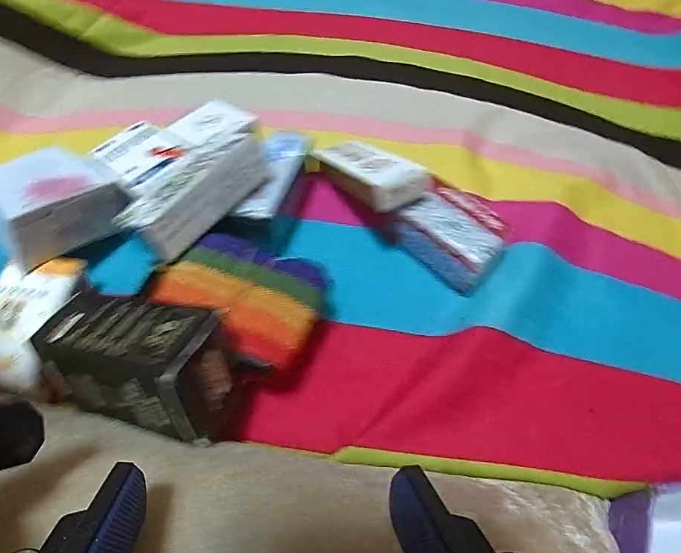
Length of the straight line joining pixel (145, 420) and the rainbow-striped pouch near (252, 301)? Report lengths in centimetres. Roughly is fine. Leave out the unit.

7

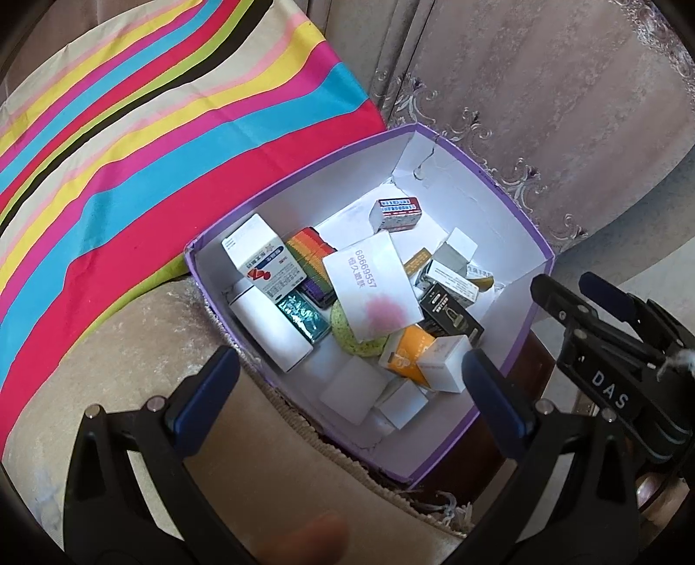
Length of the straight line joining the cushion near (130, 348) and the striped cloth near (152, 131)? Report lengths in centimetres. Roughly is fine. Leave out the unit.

27

